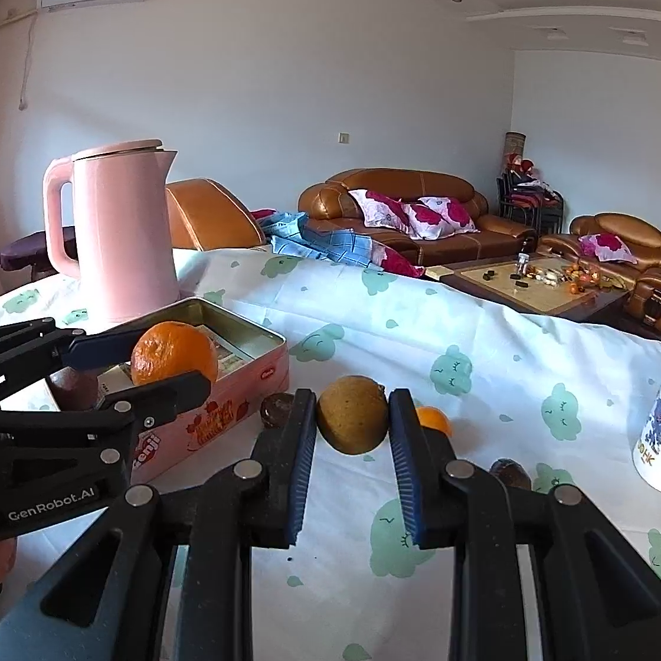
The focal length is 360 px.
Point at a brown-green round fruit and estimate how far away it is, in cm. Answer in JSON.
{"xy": [352, 414], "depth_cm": 11.0}
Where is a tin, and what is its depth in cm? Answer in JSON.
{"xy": [227, 408], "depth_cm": 26.2}
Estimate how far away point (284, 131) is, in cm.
251.3
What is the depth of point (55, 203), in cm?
35.3
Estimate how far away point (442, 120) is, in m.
3.316
